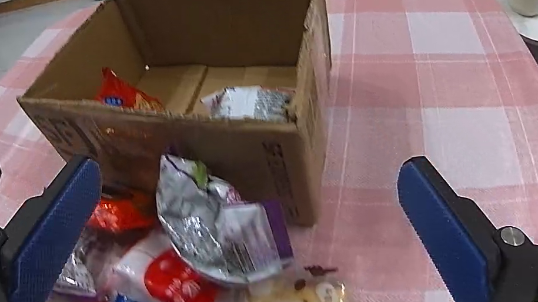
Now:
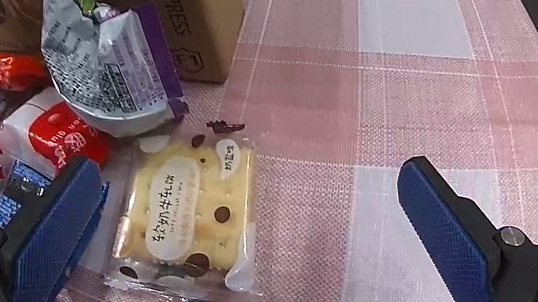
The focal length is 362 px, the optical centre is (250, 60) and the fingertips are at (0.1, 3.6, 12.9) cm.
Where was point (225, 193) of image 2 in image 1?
out of view
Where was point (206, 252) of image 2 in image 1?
out of view
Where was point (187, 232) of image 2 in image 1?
out of view
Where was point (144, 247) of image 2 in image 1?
out of view
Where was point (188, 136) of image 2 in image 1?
[291, 280]
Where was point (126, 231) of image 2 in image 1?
out of view
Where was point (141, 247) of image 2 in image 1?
out of view
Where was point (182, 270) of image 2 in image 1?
out of view
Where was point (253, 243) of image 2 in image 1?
out of view
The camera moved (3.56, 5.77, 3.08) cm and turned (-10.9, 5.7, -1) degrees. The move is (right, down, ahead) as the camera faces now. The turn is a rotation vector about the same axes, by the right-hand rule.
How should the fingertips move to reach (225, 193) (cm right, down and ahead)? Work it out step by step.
Match in image 1: out of view, so can't triangulate
Depth by eye ≈ 16.3 cm
Right of the camera ≈ -1.2 cm
Down from the camera ≈ 6.3 cm
Offset = (right, down, depth) - fingertips = (-1.2, 6.3, 16.3) - (0.1, 3.6, 12.9) = (-1.3, 2.7, 3.4) cm
Is that point where the fingertips would close? no
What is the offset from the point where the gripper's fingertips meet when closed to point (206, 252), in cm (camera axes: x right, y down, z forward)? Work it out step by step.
Match in image 1: out of view, so can't triangulate
Depth by eye ≈ 14.5 cm
Right of the camera ≈ -2.0 cm
Down from the camera ≈ 8.6 cm
Offset = (right, down, depth) - fingertips = (-2.0, 8.6, 14.5) - (0.1, 3.6, 12.9) = (-2.1, 5.0, 1.6) cm
Is that point where the fingertips would close? no
